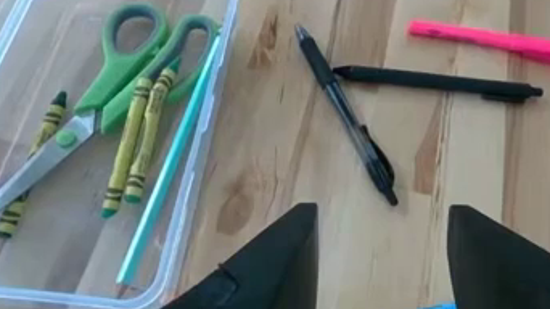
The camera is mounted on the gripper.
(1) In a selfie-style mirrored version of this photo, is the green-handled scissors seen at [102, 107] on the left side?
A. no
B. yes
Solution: A. no
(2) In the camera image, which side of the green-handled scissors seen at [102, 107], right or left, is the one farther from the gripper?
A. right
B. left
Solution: B. left
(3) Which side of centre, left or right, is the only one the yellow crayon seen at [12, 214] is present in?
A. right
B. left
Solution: B. left
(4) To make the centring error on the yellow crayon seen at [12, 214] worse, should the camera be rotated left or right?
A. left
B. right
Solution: B. right
